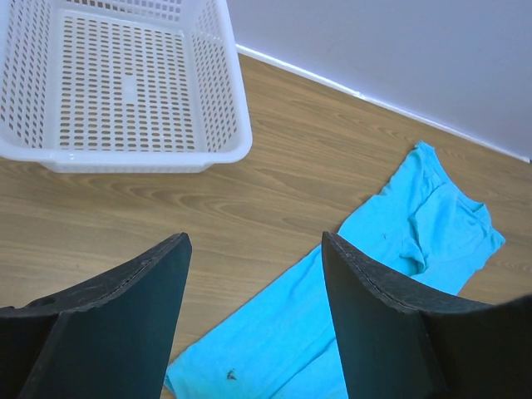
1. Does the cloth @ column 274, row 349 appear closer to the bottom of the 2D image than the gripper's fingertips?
yes
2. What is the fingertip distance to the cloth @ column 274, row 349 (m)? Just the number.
0.304
